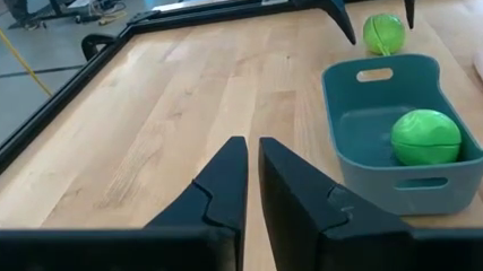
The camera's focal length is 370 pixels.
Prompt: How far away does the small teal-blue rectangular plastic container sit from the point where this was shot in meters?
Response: 0.251

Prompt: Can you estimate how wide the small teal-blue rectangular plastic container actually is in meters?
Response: 0.108

